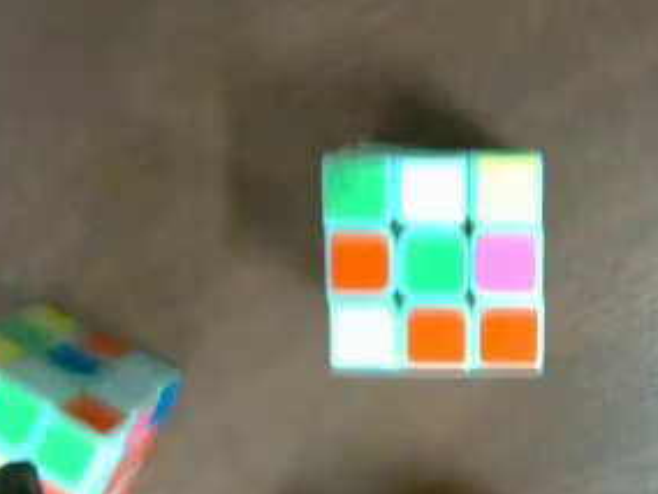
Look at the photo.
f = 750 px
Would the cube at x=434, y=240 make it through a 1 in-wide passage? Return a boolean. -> false
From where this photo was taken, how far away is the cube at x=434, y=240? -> 19.4 cm
